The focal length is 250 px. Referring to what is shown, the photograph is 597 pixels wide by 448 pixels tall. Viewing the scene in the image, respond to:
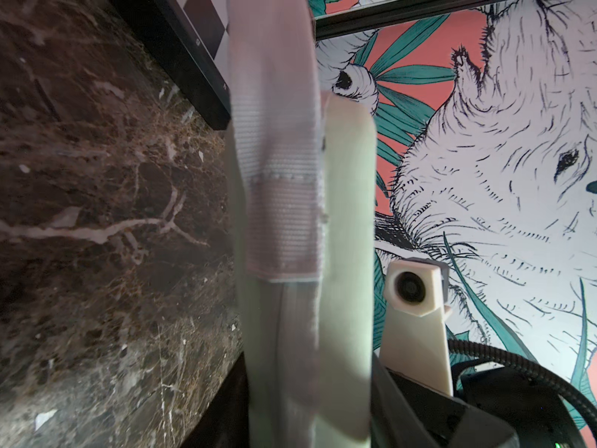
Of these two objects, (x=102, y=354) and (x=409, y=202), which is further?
(x=409, y=202)

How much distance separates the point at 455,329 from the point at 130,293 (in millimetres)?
605

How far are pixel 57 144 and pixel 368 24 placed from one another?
2.127 ft

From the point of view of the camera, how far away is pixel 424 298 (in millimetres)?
146

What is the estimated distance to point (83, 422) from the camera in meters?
0.127

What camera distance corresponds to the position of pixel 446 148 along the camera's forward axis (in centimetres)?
52.6

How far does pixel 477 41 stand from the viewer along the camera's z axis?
49.9 centimetres

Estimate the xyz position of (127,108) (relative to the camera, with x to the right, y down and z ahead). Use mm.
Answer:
(-97, -62, 142)

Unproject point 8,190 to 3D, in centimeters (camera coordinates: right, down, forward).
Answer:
(-11.3, -1.2, 9.9)

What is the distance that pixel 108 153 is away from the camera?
13.3 cm

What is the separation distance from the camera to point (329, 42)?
0.597m

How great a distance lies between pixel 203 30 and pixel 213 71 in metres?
0.022

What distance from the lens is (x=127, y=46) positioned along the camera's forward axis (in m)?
0.141

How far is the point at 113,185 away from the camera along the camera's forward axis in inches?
5.37

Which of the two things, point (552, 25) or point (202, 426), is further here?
point (552, 25)

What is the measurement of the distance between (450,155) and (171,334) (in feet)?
1.889

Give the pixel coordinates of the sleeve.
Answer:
(348, 233)

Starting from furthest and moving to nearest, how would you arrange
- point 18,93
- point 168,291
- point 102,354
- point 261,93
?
point 168,291, point 102,354, point 18,93, point 261,93
